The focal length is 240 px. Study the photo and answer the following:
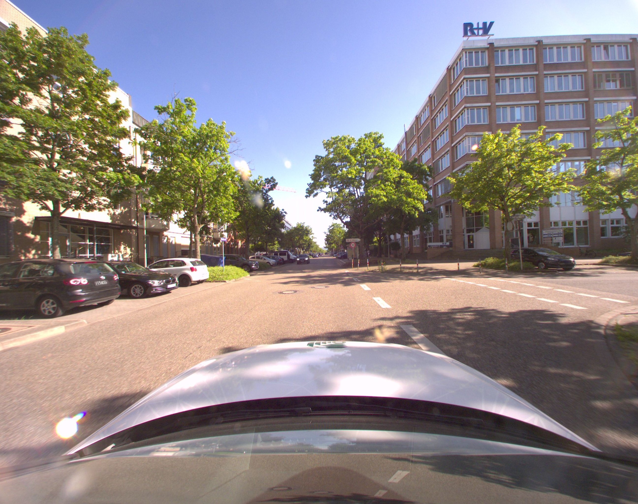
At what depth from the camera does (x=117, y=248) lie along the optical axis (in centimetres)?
2103

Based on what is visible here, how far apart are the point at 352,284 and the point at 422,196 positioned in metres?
14.2

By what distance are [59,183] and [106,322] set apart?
920 cm

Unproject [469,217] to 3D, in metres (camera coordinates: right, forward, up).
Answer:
(21.54, 35.30, 4.81)

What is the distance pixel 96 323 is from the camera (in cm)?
609

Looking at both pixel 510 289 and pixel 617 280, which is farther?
pixel 617 280

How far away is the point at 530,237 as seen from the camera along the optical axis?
29222mm

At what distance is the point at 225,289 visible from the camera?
1106 cm

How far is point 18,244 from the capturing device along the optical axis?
14315 millimetres

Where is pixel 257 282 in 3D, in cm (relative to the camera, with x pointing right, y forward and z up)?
(-365, 1324, -176)

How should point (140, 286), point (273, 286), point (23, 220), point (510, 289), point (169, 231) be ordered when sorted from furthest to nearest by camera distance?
point (169, 231)
point (23, 220)
point (273, 286)
point (140, 286)
point (510, 289)

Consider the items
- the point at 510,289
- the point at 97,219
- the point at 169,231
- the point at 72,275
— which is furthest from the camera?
the point at 169,231

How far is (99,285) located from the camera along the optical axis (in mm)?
7216

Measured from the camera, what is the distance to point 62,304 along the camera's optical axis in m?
6.50

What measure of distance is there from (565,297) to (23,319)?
1450 centimetres

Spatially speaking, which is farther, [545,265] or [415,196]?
[415,196]

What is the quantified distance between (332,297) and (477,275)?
9913mm

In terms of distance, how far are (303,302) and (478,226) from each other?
112 ft

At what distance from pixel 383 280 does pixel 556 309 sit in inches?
272

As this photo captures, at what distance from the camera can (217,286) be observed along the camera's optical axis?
1281 cm

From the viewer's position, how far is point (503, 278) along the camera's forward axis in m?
11.2

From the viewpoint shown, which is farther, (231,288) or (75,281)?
(231,288)

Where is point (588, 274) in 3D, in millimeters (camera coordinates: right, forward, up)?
(13849, 12488, -1226)
